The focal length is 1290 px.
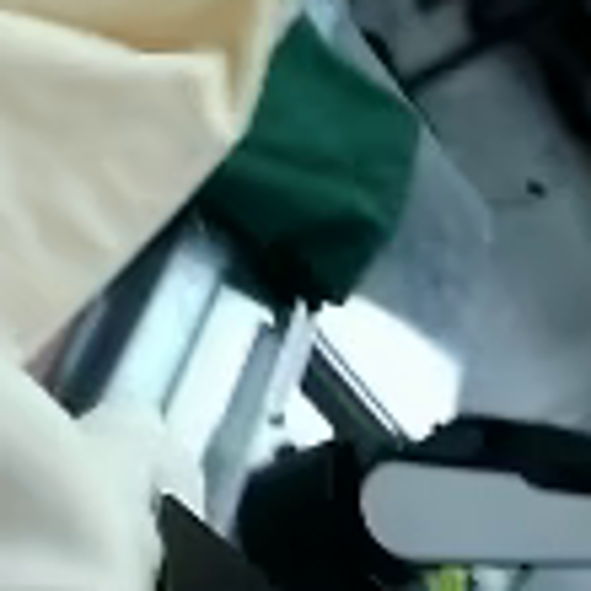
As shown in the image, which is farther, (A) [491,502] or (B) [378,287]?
(B) [378,287]

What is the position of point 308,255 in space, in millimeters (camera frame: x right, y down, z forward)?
(9, -28, 902)

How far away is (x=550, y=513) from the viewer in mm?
686

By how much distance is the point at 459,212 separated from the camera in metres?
1.15

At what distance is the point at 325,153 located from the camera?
89.1cm

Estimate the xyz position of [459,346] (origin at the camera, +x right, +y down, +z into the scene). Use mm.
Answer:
(131, 42, 1066)

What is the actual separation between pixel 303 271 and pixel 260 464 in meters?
0.17

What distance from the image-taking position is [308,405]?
862 mm

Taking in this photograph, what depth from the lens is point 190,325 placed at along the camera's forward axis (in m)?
0.80

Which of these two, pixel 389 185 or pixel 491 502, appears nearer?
pixel 491 502

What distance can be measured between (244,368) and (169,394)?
0.06 metres

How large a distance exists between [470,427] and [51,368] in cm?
22.5

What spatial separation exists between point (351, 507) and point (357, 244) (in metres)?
0.25

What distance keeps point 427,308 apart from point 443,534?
1.243 ft

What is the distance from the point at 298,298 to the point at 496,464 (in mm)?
246

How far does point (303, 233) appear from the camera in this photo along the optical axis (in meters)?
0.90

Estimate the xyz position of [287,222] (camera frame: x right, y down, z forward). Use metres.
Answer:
(-0.006, -0.049, 0.882)

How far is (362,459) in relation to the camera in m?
0.70

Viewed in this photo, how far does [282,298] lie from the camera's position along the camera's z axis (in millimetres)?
875

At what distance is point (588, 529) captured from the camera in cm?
69.3
